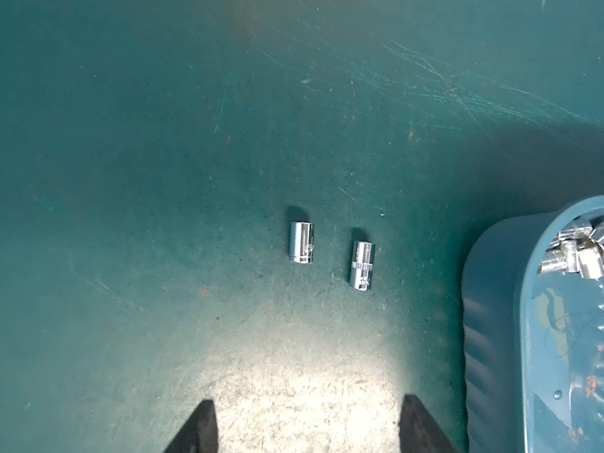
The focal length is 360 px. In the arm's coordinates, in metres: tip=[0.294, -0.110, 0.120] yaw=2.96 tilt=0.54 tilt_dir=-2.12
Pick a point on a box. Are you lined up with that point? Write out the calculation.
Box: pixel (519, 296)
Spot straight below the gripper: (269, 289)
Offset right in the image ≈ 0.106 m
Offset up in the image ≈ 0.005 m
Image right, in the arm's axes = (cos(yaw), sin(yaw)) = (cos(2.96), sin(2.96)) = (-0.984, 0.181)
Image up, in the arm's axes = (-sin(yaw), cos(yaw)) = (-0.181, -0.984)
Move = offset right * image right + offset up * image up = 0.106 * (-0.984, 0.181) + 0.005 * (-0.181, -0.984) = (-0.105, 0.014) m
Target = tip + move = (0.294, -0.110) + (-0.105, 0.014) = (0.189, -0.096) m
Distance to move = sqrt((-0.105)^2 + 0.014^2) = 0.106 m
Lined up (within 0.02 m)? 0.106 >= 0.02, so no
